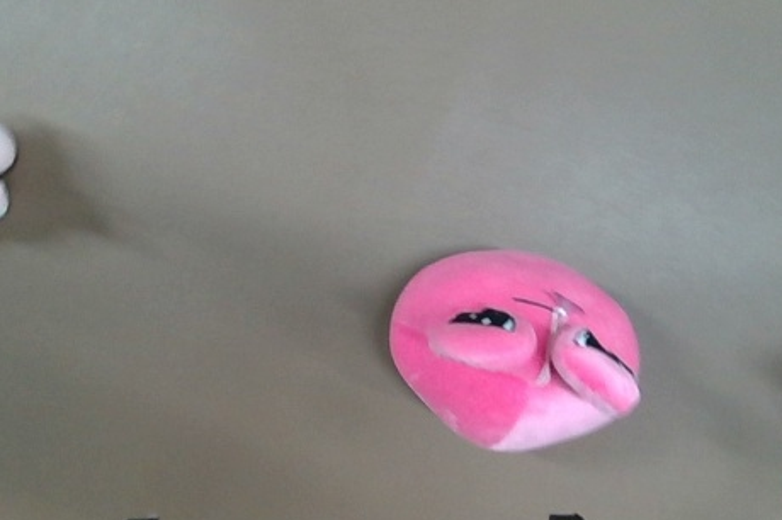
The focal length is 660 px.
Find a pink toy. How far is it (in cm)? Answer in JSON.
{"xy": [509, 344], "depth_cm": 37.6}
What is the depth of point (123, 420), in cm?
64.5
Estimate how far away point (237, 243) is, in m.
0.609
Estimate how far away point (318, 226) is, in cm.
59.5
